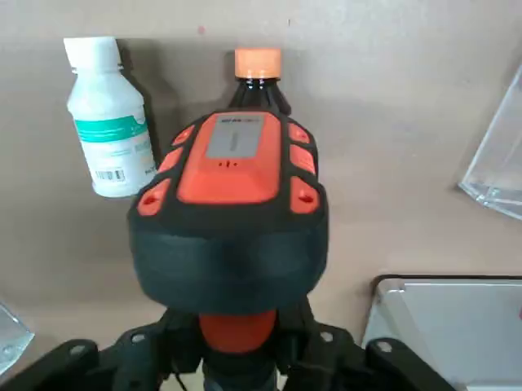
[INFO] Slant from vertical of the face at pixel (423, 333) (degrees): 2
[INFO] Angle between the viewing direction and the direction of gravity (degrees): 28
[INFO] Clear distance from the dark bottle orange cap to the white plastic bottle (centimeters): 6.3
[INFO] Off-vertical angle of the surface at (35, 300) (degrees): 90
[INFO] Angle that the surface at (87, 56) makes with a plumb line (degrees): 89
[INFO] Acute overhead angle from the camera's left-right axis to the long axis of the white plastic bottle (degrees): 88
